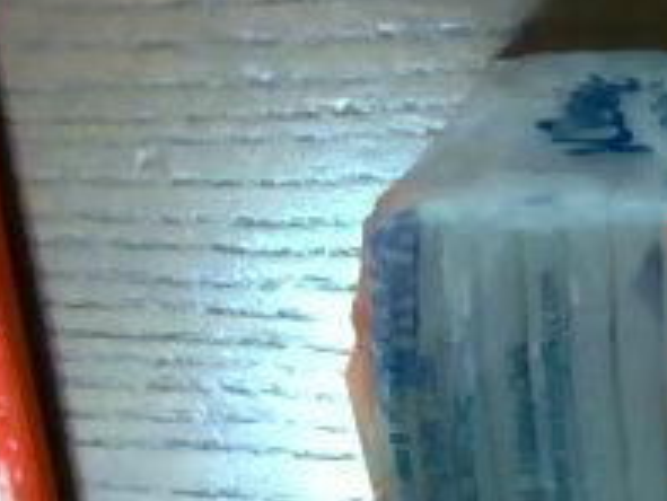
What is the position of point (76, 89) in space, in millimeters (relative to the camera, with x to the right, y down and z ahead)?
(-28, -18, 133)

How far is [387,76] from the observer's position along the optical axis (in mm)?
121

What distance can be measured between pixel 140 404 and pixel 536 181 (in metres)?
0.084

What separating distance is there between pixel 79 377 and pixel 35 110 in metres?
0.034

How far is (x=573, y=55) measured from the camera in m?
0.110

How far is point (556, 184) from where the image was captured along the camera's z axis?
72mm

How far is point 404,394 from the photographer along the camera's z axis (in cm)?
7.5

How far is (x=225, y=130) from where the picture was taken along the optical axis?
0.129m

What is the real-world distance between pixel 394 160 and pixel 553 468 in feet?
0.185

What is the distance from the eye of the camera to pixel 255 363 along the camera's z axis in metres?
0.139

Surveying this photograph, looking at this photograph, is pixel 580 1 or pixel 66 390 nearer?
pixel 580 1

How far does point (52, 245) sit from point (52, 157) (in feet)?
0.036

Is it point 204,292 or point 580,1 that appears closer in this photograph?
point 580,1

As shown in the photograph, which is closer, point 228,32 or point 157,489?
point 228,32

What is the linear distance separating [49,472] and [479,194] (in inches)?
3.67

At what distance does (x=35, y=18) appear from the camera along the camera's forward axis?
0.431 ft

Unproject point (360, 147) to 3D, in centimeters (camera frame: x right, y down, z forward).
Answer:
(0.3, -1.2, 12.5)

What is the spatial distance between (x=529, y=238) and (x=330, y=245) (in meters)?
0.061

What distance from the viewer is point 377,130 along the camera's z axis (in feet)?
0.404

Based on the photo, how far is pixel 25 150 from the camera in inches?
5.42

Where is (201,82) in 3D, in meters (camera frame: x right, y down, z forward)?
(-0.014, -0.019, 0.128)
